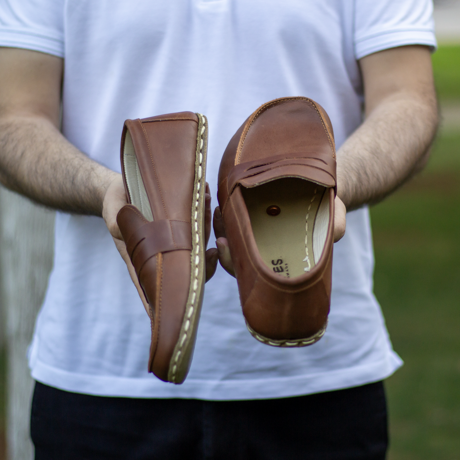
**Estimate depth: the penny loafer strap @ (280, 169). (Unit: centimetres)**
About 82.3 cm.

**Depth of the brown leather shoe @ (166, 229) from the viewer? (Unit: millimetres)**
It's 808 mm away.

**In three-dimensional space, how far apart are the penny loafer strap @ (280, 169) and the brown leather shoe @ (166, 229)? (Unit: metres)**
The distance is about 0.127 m.

